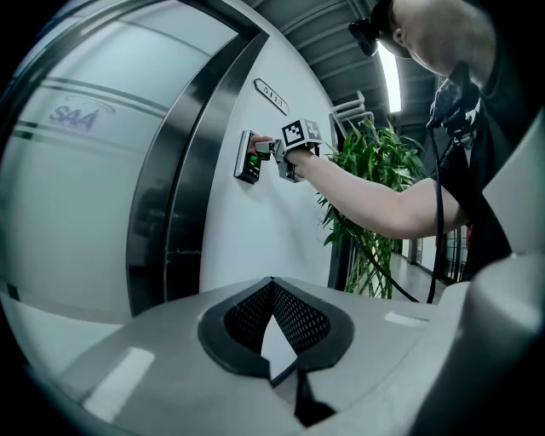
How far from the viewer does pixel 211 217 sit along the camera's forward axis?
13.54 inches

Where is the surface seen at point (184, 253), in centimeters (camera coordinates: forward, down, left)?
(26.0, 8.7, 20.7)

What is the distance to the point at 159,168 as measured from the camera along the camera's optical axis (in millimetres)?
251

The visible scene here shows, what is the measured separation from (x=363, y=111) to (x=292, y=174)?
2.326 metres

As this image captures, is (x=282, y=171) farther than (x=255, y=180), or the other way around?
(x=255, y=180)

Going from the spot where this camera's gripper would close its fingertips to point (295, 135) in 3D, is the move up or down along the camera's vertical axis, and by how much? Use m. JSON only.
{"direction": "up", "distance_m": 0.243}

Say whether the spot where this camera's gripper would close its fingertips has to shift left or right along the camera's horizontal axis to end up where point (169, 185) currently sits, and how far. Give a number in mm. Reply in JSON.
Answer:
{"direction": "left", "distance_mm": 269}

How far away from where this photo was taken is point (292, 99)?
27.62 inches

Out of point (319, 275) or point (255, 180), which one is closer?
point (255, 180)

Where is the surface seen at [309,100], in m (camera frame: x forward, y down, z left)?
(0.921, -1.059, -0.335)

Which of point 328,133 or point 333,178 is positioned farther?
point 328,133

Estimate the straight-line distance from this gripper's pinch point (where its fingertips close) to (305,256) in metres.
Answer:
0.642

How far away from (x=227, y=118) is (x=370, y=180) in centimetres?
65.8

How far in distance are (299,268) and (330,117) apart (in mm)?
1805

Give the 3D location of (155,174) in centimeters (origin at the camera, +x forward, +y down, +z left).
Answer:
(24.6, -10.3, 29.3)

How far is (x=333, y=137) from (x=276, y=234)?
1.413m

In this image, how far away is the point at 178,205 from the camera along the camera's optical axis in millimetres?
255

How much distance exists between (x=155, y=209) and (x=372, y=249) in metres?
0.890

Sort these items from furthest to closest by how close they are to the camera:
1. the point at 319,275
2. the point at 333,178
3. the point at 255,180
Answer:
the point at 319,275 → the point at 255,180 → the point at 333,178

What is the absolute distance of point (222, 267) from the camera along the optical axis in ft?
1.171

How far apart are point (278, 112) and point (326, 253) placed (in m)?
1.005

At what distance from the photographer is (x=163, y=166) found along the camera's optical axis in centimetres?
25.7

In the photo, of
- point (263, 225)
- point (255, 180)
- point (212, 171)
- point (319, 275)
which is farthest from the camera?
point (319, 275)

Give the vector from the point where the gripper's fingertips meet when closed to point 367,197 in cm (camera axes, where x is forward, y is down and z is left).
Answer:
(12.6, -9.2, -19.3)

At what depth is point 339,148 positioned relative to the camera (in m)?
1.331

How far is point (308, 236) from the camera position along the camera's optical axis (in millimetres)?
735

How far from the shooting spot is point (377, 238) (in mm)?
544
